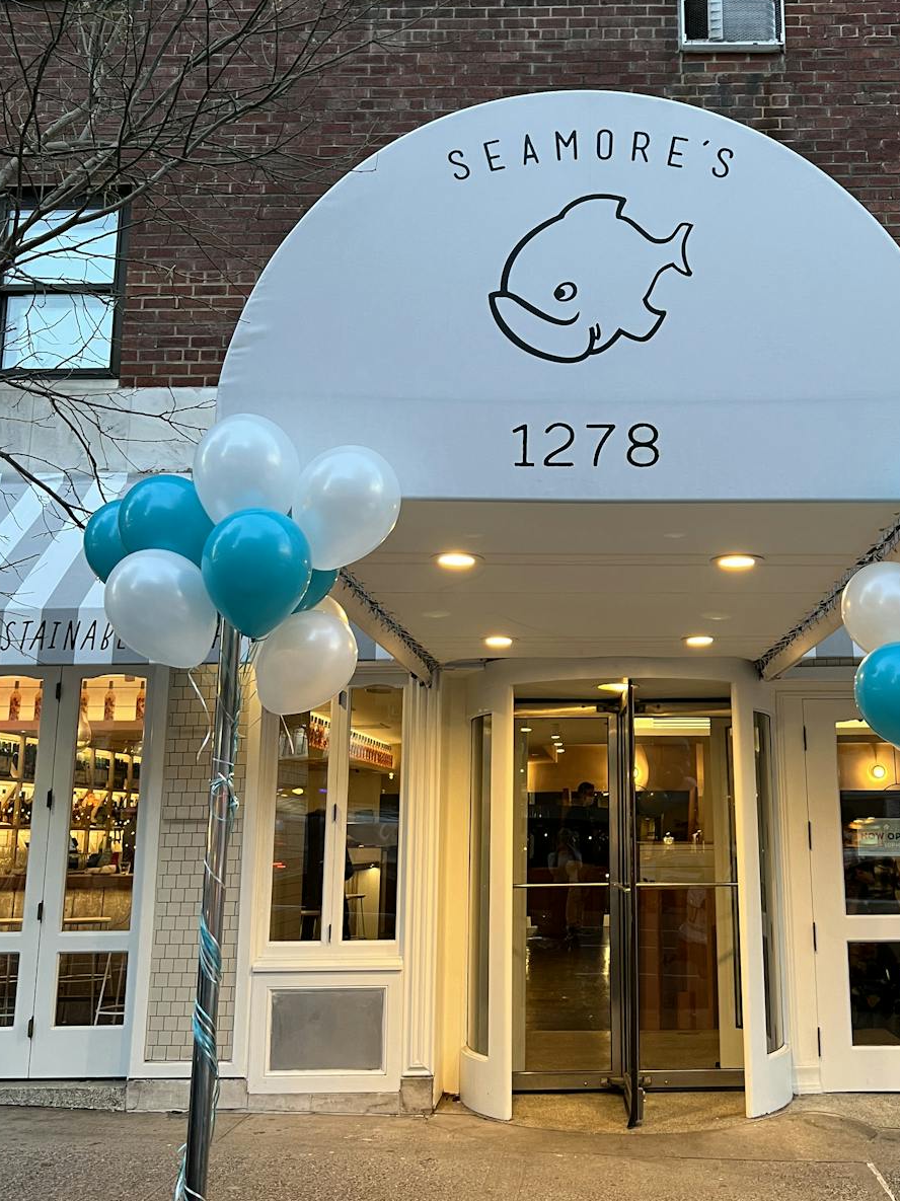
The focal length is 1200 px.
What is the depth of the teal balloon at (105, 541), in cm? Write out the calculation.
Opposite edges: (98, 508), (106, 582)
Actual size ≈ 25.0 cm
Size in the image = √((106 - 98)² + (582 - 508)²) = 74 px
Depth = focal length × actual size / size in the image = 1200 × 25.0 / 74 = 405.4 cm
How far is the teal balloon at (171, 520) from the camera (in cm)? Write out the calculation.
Opposite edges: (117, 521), (211, 521)
Actual size ≈ 30.3 cm
Size in the image = 211 - 117 = 94 px
Depth = focal length × actual size / size in the image = 1200 × 30.3 / 94 = 386.8 cm
